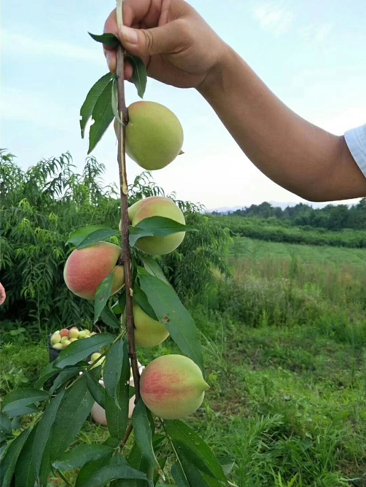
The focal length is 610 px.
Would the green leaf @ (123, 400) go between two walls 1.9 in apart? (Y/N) Y.
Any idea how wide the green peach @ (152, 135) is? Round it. About 3 in.
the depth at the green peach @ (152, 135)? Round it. About 24 in.
